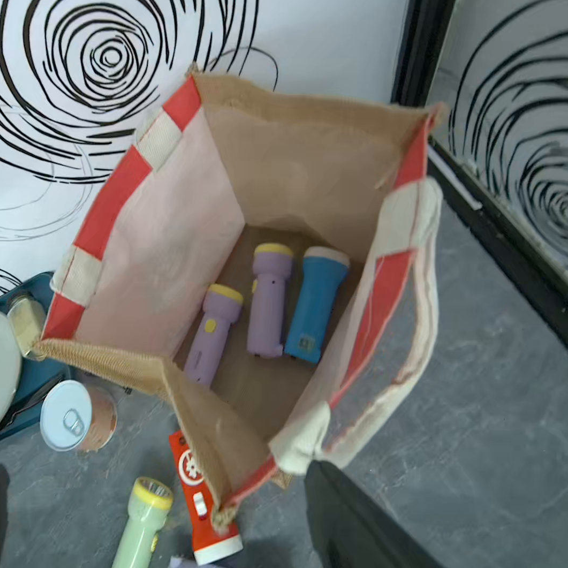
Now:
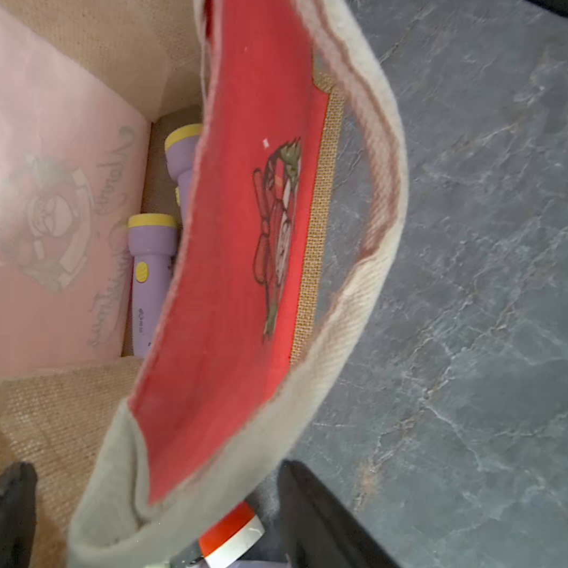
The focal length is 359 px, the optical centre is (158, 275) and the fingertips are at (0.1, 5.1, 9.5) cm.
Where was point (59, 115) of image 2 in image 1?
[204, 203]
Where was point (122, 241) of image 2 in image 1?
[200, 297]
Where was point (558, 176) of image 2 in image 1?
[496, 384]
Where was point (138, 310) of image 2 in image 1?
[197, 351]
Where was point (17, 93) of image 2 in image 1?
[193, 184]
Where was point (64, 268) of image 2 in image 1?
[162, 300]
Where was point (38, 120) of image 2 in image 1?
[194, 202]
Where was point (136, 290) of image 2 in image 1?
[200, 337]
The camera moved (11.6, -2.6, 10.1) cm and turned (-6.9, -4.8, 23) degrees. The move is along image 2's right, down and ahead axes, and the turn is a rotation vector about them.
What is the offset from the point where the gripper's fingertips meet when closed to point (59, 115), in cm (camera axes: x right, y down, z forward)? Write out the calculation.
Match in image 1: (204, 203)
Lens distortion: small
Corrected for the turn = (204, 203) rotated by (6.9, 4.8, -23) degrees = (194, 138)
Disparity in x = 194 - 59 = 135 px
Pixels from centre = 194 - 158 = 36 px
Depth = (focal length * move right - pixels from centre * move ahead) / disparity = (359 * 11.6 - 36 * 10.1) / 135 = (4164.4 - 363.6) / 135 = 3800.8 / 135 = 28.2 cm
Right of the camera ≈ -7.7 cm
Down from the camera ≈ -11.7 cm
Offset = (right, down, depth) - fingertips = (-7.7, -11.7, 28.2) - (0.1, 5.1, 9.5) = (-7.8, -16.8, 18.7) cm
Would the fingertips close on that exact spot? no
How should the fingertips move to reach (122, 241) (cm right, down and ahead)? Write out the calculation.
Match in image 1: (200, 297)
Lens distortion: small
Corrected for the turn = (200, 297) rotated by (6.9, 4.8, -23) degrees = (227, 230)
Disparity in x = 227 - 122 = 105 px
Pixels from centre = 227 - 158 = 69 px
Depth = (focal length * move right - pixels from centre * move ahead) / disparity = (359 * 11.6 - 69 * 10.1) / 105 = (4164.4 - 696.9) / 105 = 3467.5 / 105 = 33.0 cm
Right of the camera ≈ -3.2 cm
Down from the camera ≈ -2.9 cm
Offset = (right, down, depth) - fingertips = (-3.2, -2.9, 33.0) - (0.1, 5.1, 9.5) = (-3.3, -8.0, 23.5) cm
Would the fingertips close on that exact spot? no
